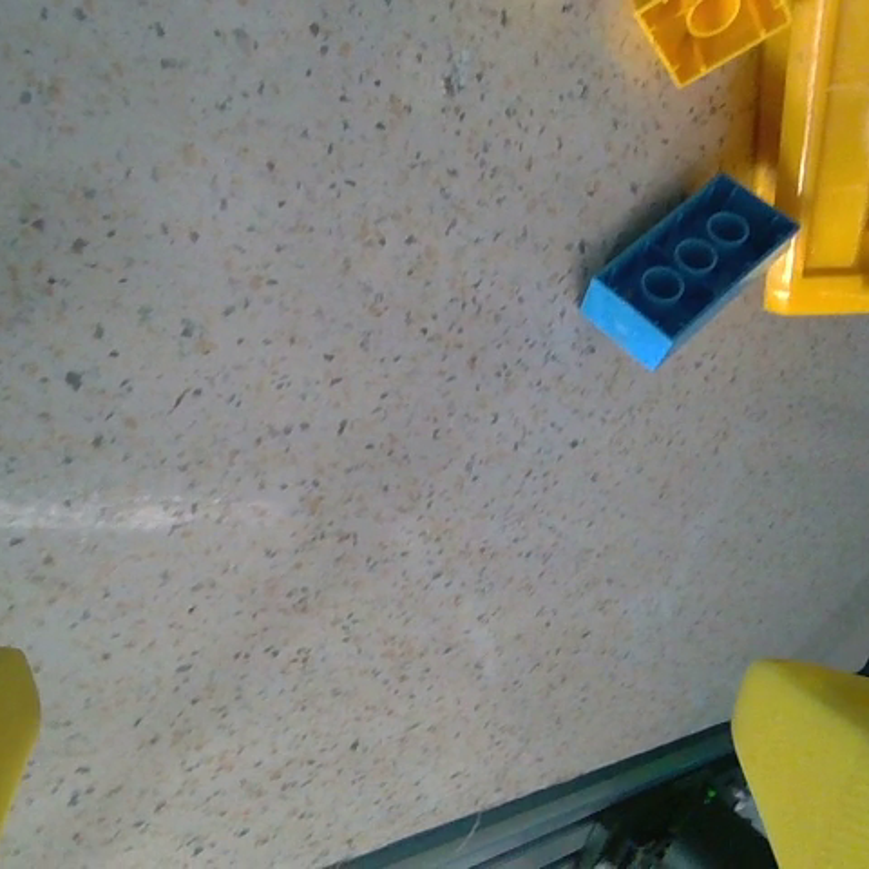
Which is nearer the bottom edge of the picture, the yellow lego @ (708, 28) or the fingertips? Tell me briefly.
The fingertips are closer to the bottom edge than the yellow lego @ (708, 28).
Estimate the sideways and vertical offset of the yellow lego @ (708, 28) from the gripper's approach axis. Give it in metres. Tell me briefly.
The gripper should go 0.088 metres right and 0.085 metres up.
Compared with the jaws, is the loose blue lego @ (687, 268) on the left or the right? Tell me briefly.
From what I can see, right.
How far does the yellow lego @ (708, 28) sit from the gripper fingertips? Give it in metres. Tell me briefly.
roughly 0.198 metres
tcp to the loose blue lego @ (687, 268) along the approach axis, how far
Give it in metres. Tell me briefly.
Close to 0.151 metres.
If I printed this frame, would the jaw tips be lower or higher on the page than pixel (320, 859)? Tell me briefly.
The jaw tips are higher in the frame.
